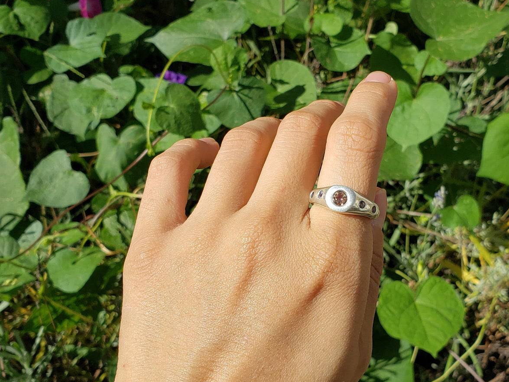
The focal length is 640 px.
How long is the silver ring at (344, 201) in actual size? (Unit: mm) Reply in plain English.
I'd put the silver ring at (344, 201) at 21 mm.
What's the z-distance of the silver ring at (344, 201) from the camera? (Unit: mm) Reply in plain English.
187 mm or so.
